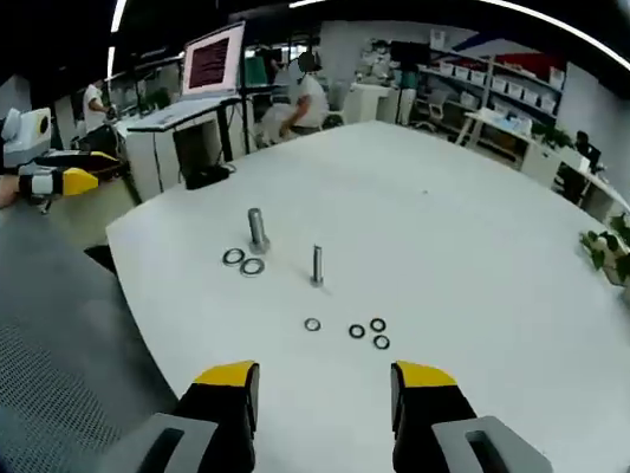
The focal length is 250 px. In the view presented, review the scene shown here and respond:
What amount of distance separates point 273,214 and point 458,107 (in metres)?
5.657

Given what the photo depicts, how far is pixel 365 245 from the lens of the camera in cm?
38.7

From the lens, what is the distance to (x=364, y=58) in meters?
4.324

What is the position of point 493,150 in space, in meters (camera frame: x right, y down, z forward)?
(3.393, -1.707, 3.686)

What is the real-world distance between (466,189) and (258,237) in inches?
21.40

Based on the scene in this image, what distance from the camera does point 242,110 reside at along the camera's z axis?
1.795 meters

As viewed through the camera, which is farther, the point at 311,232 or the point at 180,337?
the point at 311,232

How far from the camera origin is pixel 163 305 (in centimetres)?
28.8

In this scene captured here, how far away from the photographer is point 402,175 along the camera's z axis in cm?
60.4

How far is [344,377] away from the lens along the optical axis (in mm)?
223

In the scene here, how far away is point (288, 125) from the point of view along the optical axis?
86.68 inches

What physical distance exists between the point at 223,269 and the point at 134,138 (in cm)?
192.5

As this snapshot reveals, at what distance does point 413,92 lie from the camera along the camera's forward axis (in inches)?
158.54

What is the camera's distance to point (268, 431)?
0.583ft

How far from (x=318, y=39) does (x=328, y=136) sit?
5.129 m

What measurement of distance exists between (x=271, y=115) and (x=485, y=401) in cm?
256.2

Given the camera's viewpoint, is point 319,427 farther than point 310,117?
No

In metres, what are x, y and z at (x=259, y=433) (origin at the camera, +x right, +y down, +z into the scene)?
(-0.052, 0.182, 0.175)

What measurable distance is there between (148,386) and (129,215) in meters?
0.429

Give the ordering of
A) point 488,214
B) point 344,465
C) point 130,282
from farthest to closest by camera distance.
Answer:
point 488,214 > point 130,282 > point 344,465

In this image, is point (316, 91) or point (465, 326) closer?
point (465, 326)

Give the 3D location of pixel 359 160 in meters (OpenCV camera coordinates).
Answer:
(0.126, -0.216, 0.675)

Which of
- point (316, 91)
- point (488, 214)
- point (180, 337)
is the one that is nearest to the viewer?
point (180, 337)
